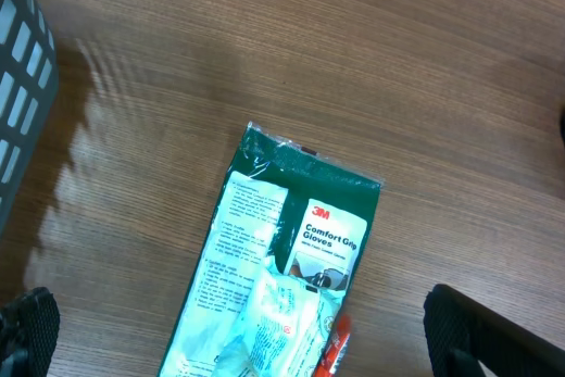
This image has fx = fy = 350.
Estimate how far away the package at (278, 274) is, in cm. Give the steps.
Real span ≈ 12.4 cm
Opposite edges: (203, 249), (343, 296)
Span in pixels = sqrt((343 - 203)^2 + (296 - 249)^2) = 148 px
Depth = focal length * real span / span in pixels = 350 * 12.4 / 148 = 29.3 cm
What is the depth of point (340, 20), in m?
0.35
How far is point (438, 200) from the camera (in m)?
0.34
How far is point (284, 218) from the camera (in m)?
0.30
